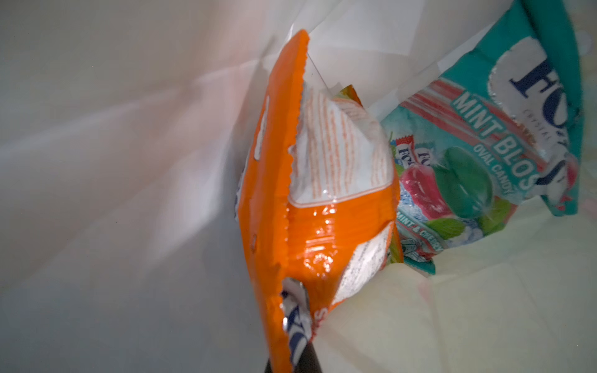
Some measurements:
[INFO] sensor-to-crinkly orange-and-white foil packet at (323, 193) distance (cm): 8
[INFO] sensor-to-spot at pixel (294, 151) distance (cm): 8
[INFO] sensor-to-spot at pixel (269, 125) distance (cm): 8
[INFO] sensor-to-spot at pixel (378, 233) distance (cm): 9
